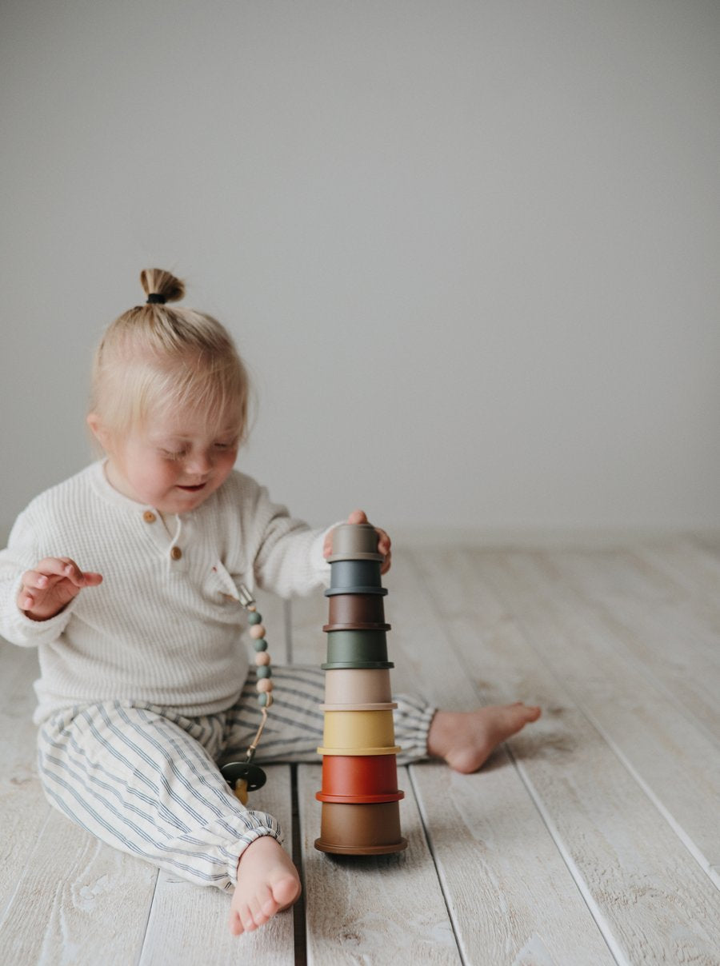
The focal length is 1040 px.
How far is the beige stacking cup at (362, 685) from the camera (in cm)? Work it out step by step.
Edge pixels: (325, 688), (391, 688)
Actual span ~ 6.5 cm
Span in the image = 391 - 325 = 66 px
Distance = focal length * actual span / span in the image = 1040 * 6.5 / 66 = 102.4 cm
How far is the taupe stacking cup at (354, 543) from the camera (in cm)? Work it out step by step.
Edge pixels: (327, 560), (382, 560)
Actual span ~ 5.6 cm
Span in the image = 382 - 327 = 55 px
Distance = focal length * actual span / span in the image = 1040 * 5.6 / 55 = 105.9 cm
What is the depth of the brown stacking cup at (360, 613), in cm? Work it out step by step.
Edge pixels: (323, 628), (389, 626)
Actual span ~ 6.6 cm
Span in the image = sqrt((389 - 323)**2 + (628 - 626)**2) = 66 px
Distance = focal length * actual span / span in the image = 1040 * 6.6 / 66 = 104.0 cm
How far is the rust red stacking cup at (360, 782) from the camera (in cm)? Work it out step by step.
Edge pixels: (316, 796), (403, 794)
Actual span ~ 8.4 cm
Span in the image = sqrt((403 - 316)**2 + (796 - 794)**2) = 87 px
Distance = focal length * actual span / span in the image = 1040 * 8.4 / 87 = 100.4 cm
